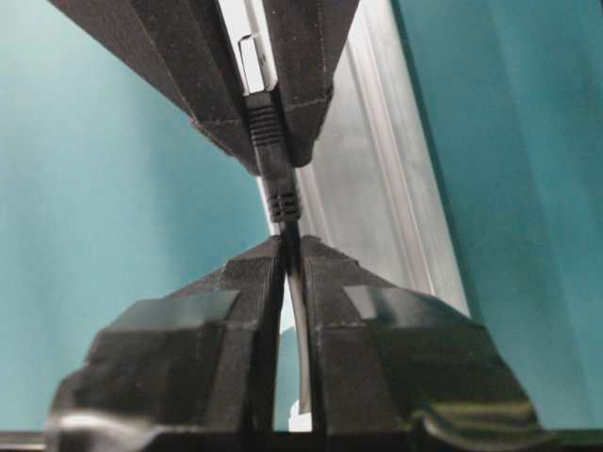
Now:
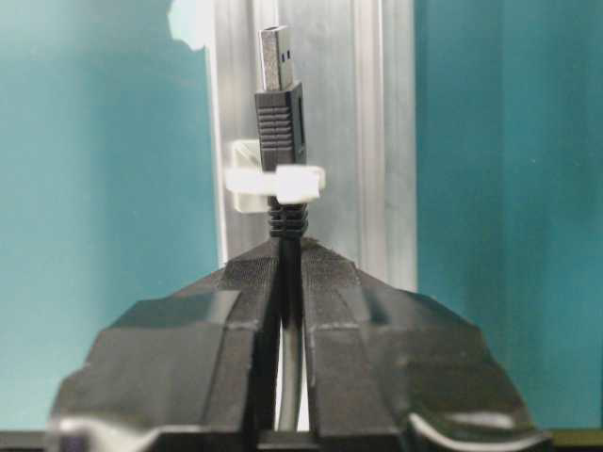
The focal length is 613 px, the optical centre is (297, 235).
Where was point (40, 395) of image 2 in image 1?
[93, 180]
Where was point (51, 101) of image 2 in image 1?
out of view
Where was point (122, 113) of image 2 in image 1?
out of view
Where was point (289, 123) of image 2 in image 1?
moved
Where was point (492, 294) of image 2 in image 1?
[477, 26]
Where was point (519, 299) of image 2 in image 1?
[506, 27]
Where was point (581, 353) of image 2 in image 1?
[588, 69]
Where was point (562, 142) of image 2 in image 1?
out of view
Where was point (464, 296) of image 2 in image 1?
[450, 32]
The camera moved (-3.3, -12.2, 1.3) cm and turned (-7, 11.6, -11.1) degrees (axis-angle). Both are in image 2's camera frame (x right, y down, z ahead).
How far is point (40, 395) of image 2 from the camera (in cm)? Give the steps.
Match in image 1: (93, 180)
Lens distortion: small
Corrected for the turn = (93, 180) rotated by (7, -11.6, 11.1) degrees = (-39, 38)
Shift in y = 38 − 395 = -357 px
Pixels from centre = 38 − 235 = -197 px
Depth = (focal length × move down − pixels from centre × move ahead) ÷ shift = (613 × (-12.2) − (-197) × 1.3) ÷ (-357) = (-7478.6 − (-256.1)) ÷ (-357) = -7222.5 ÷ (-357) = 20.2 cm
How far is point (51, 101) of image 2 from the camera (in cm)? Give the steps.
Match in image 1: out of view, so can't triangulate
Depth ≈ 19.0 cm
